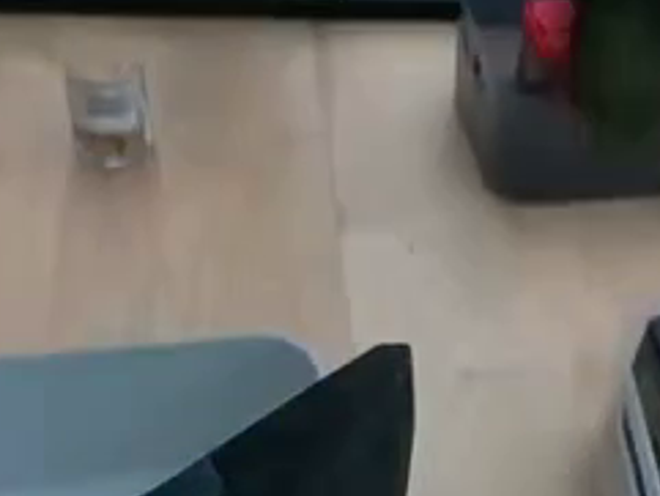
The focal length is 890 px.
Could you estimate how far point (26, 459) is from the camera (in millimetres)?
385

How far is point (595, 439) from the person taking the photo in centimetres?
40.8

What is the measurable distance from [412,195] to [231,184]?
3.95 inches

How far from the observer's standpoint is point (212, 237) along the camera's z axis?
49.0 centimetres

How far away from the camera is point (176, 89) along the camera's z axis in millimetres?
573

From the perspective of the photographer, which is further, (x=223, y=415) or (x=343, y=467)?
(x=223, y=415)

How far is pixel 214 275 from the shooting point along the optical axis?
0.47 m

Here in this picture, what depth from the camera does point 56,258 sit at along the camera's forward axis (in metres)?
0.48

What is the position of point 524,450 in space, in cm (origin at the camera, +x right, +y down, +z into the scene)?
(9.0, 9.4, 40.3)

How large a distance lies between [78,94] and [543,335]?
0.903 feet

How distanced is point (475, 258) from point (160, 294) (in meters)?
0.16

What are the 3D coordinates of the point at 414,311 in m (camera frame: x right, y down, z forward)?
(0.045, 0.032, 0.458)

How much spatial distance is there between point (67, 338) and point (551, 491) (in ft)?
0.76

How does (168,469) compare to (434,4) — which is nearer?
(168,469)

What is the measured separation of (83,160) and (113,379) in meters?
0.20

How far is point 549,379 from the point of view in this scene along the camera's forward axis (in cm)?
43.1

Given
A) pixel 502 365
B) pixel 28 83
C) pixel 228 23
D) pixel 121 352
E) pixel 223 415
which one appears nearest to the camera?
pixel 121 352

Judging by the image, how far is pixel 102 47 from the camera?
0.60 meters

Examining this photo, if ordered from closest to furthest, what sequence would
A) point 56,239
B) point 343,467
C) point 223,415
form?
point 343,467, point 223,415, point 56,239

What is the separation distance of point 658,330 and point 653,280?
0.14 meters

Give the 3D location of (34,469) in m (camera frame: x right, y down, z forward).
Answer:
(-0.114, 0.088, 0.390)

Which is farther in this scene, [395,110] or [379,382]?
[395,110]

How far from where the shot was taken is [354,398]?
0.294 feet
